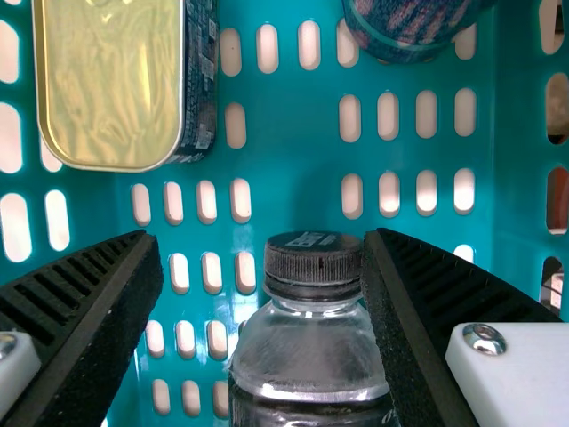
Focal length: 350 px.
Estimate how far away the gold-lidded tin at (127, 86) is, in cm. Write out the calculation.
True size ~ 6.9 cm
Edges: (36, 86), (216, 86)
Apparent size = 216 - 36 = 180 px
Depth = focal length * true size / apparent size = 350 * 6.9 / 180 = 13.4 cm
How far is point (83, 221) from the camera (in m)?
0.163
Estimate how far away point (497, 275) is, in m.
0.168
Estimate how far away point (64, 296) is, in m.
0.085
